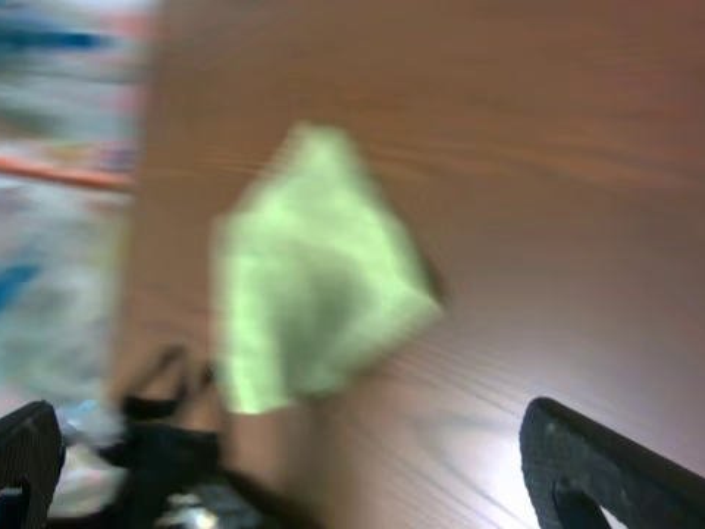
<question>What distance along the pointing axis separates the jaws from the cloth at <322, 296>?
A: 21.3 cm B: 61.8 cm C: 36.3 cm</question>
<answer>C</answer>
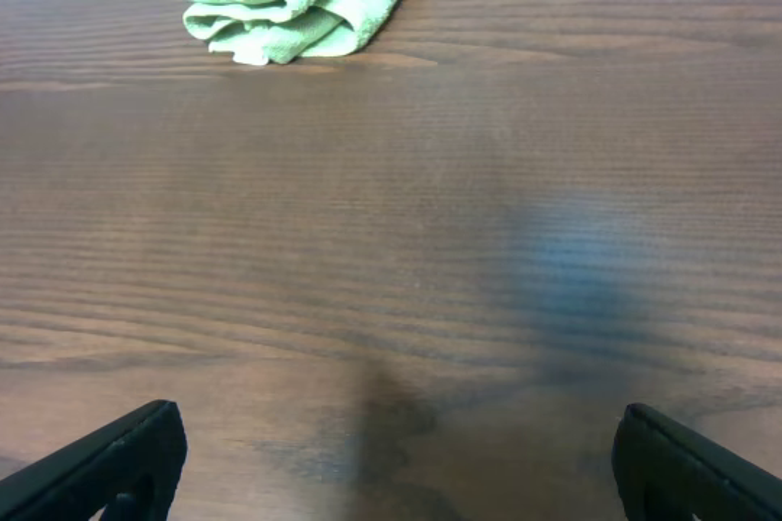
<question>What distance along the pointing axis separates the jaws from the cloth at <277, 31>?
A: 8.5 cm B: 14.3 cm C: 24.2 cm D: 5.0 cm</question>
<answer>C</answer>
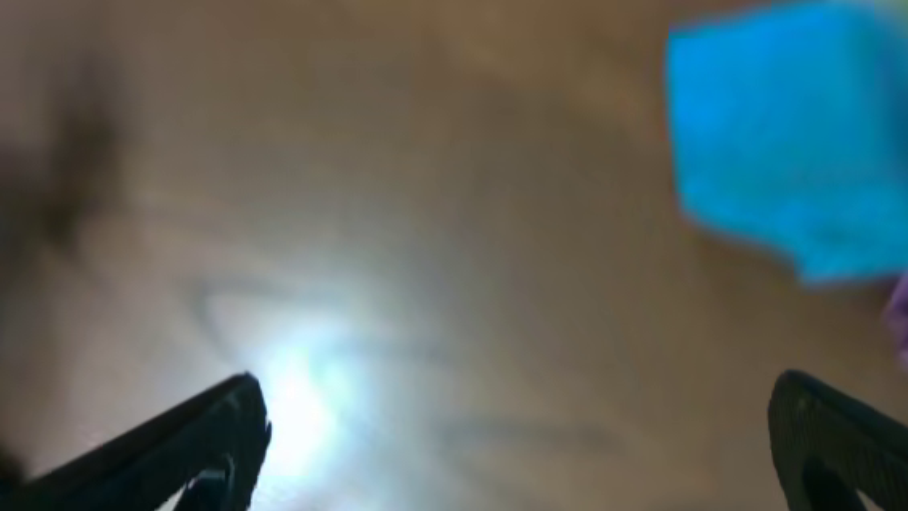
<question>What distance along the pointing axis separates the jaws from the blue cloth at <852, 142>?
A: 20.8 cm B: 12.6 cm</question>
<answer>A</answer>
